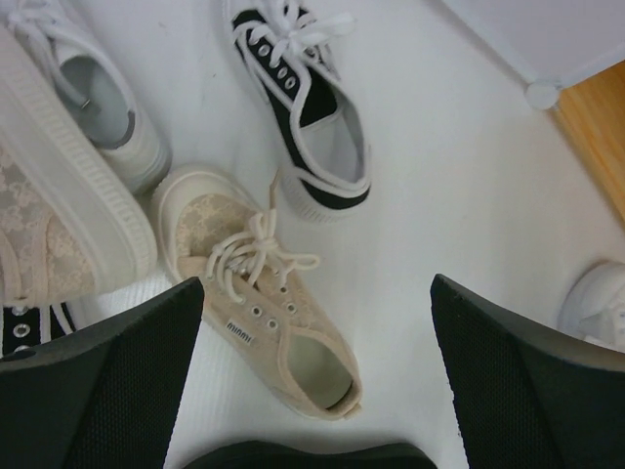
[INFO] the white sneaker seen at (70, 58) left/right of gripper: left
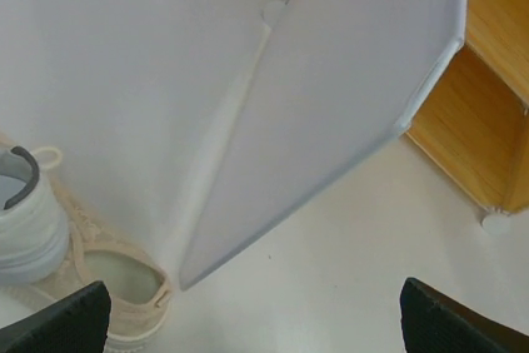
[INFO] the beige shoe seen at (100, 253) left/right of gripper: left
